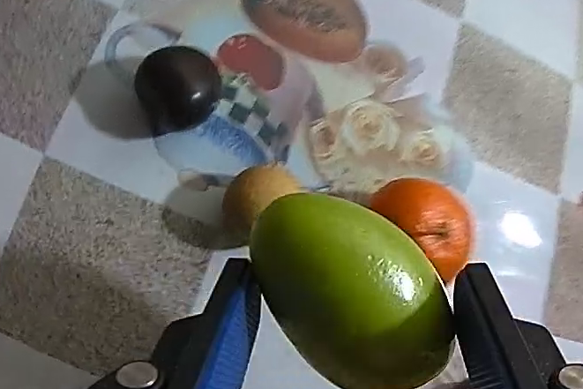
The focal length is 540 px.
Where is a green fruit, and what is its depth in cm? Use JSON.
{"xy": [348, 283], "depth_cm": 10.8}
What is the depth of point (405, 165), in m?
0.208
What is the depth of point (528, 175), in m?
0.226
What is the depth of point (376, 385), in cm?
10.9
